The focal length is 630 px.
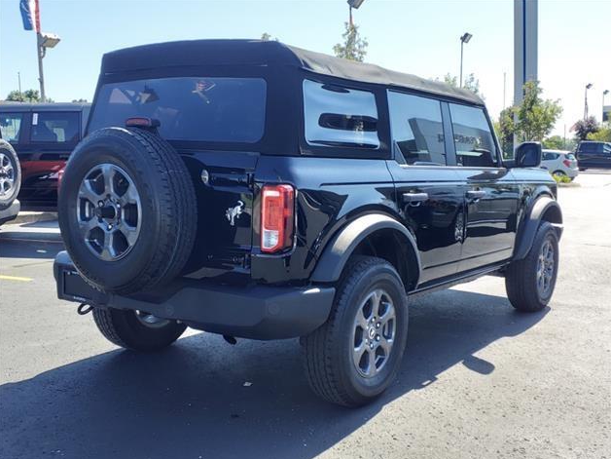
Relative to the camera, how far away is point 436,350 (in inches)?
187

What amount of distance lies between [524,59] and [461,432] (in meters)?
32.2

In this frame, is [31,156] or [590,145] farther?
[590,145]

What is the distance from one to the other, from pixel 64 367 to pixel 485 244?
3291 mm

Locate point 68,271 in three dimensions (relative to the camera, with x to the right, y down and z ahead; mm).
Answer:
(-1436, 254, 3795)

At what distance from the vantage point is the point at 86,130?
4.09 meters

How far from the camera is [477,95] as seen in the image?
5317 millimetres

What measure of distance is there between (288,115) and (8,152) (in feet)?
21.0

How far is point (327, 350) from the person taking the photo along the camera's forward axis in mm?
3362

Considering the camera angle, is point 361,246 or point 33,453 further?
point 361,246

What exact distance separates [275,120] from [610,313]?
414cm

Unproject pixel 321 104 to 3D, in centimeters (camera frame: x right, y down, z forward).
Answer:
(9, -71, 355)

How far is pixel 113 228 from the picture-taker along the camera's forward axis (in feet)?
10.5

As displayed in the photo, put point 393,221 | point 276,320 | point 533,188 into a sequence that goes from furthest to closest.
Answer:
point 533,188, point 393,221, point 276,320

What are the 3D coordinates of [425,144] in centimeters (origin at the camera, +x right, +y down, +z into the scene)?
(85, -60, 442)

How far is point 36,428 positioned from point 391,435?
6.37ft

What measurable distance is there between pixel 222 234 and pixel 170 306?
1.51ft

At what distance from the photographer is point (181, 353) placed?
469 cm

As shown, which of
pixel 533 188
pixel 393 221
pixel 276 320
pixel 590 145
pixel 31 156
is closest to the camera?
pixel 276 320

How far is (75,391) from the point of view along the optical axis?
3947 mm

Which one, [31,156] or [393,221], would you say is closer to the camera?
[393,221]

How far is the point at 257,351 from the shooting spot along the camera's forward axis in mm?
4750

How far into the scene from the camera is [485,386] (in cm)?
402
